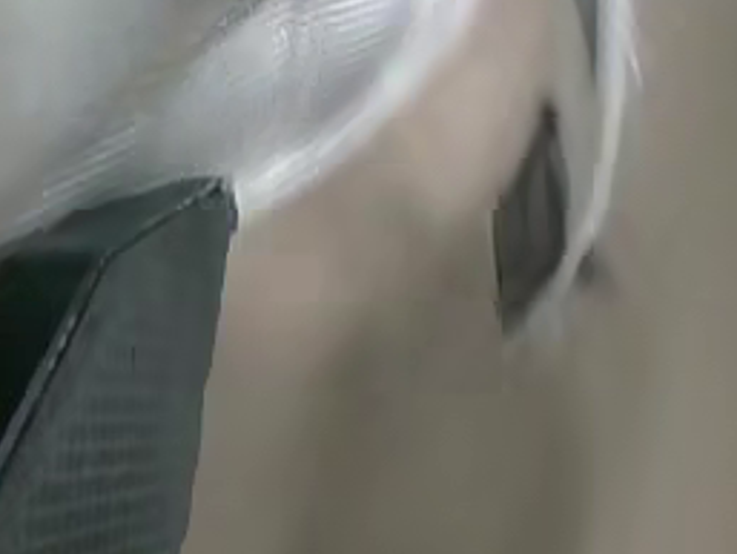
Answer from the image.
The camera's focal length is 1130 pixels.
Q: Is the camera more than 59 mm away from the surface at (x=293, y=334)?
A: yes
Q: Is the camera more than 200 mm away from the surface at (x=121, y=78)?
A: no
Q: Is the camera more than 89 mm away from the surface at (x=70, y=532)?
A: no
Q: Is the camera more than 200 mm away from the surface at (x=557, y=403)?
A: no
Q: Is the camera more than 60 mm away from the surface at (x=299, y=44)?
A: yes
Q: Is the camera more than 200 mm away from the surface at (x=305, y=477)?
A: no
